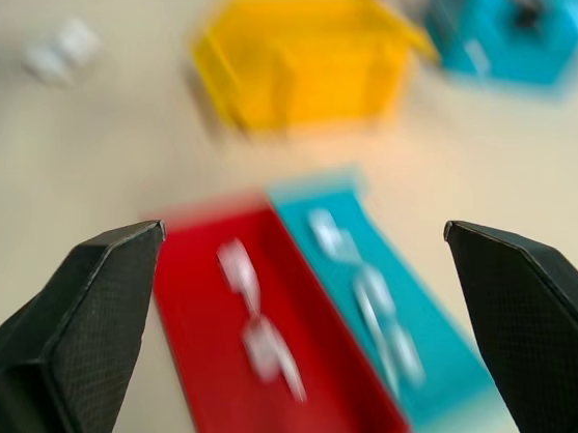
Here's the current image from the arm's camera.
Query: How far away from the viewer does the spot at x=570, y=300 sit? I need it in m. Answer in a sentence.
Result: It's roughly 0.063 meters from the lens.
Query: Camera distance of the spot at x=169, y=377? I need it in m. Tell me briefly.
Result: Maybe 0.207 meters.
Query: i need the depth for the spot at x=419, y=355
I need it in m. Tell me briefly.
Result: 0.219 meters or so.
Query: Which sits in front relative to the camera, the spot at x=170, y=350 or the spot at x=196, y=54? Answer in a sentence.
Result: It looks like the spot at x=170, y=350 is nearer.
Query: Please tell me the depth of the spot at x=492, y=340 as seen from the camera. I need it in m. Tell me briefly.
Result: Estimated at 0.081 meters.
